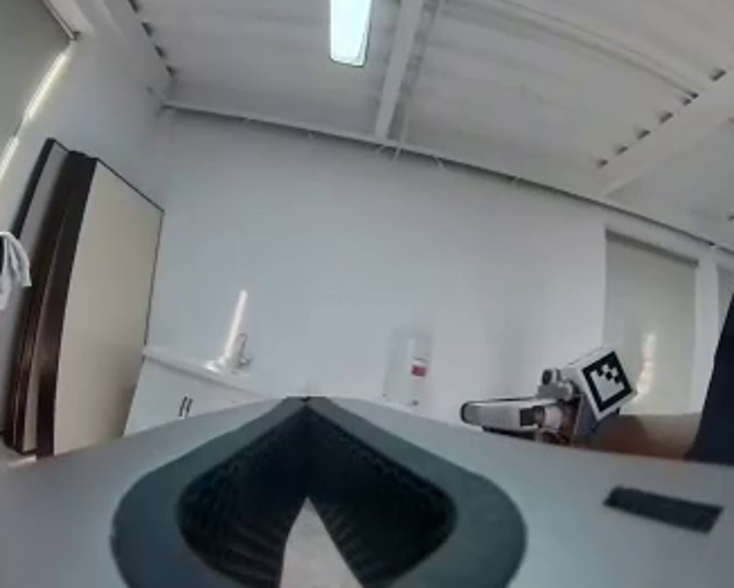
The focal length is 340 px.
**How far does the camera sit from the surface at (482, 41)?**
The scene depth at the surface at (482, 41) is 166 cm.

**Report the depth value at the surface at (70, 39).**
The surface at (70, 39) appears at a camera distance of 137 cm.

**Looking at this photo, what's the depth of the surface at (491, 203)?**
The distance from the camera to the surface at (491, 203) is 278 cm.

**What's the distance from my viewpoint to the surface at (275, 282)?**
The surface at (275, 282) appears at a camera distance of 250 cm.

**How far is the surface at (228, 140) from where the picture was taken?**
In this image, the depth of the surface at (228, 140) is roughly 259 cm.

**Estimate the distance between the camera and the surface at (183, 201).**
Looking through the camera, the surface at (183, 201) is about 248 cm away.

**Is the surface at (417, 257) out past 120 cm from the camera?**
yes

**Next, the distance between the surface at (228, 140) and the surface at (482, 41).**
Taking depth into account, the surface at (228, 140) and the surface at (482, 41) are 214 cm apart.

